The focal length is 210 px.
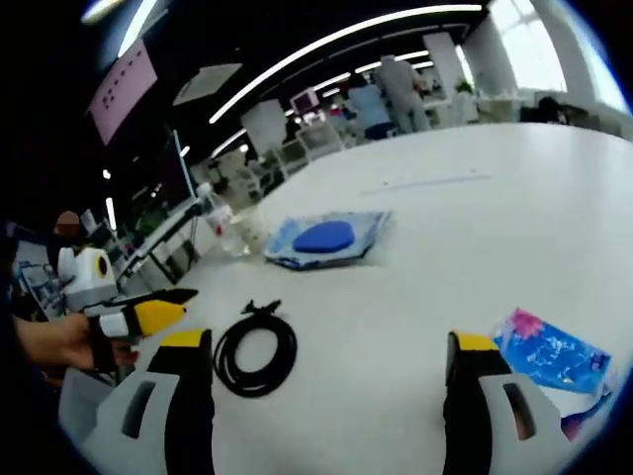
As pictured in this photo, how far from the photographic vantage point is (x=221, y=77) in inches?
85.79

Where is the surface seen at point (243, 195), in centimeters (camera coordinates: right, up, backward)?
(-189.2, 105.5, -446.5)

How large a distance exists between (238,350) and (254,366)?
0.130ft

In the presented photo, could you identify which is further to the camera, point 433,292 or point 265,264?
point 265,264

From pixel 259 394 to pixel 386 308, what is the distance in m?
0.155

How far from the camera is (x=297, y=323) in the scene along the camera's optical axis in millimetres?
227

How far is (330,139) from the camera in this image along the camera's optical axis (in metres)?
2.289

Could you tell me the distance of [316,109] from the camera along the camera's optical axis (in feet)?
9.750

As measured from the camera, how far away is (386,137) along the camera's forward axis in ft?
7.304

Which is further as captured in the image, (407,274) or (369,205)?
(369,205)

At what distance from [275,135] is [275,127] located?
8.93 inches

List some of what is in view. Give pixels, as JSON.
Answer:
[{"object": "pink-and-blue packet", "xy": [550, 358]}]

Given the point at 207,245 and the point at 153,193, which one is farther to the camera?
the point at 153,193

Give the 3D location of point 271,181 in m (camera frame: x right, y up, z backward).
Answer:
(-0.935, 1.019, -3.386)

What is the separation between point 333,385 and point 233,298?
0.768 ft

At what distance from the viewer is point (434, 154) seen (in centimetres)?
49.2

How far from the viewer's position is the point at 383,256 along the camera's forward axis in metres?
0.262

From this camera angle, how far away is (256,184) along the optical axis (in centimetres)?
344.2
